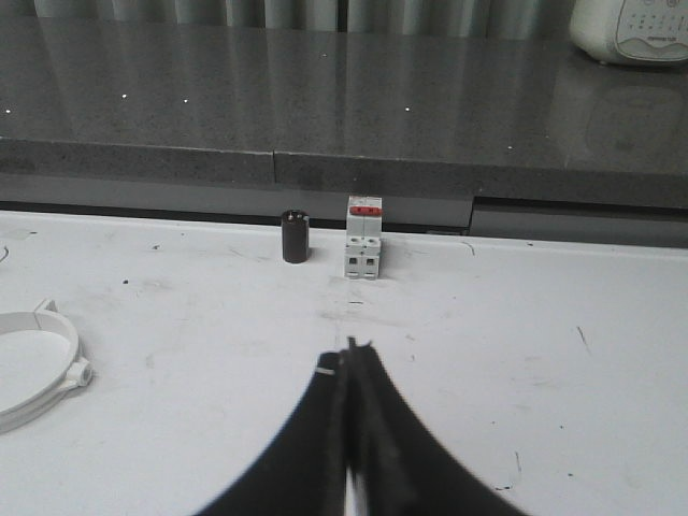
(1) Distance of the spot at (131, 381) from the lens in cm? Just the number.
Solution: 43.0
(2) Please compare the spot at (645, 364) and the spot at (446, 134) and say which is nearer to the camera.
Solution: spot at (645, 364)
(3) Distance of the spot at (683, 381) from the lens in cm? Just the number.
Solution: 44.4
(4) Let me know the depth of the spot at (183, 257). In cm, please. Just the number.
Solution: 57.5
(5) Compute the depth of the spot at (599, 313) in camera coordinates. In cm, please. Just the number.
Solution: 51.4
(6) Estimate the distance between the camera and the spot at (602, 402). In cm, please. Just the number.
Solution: 42.3
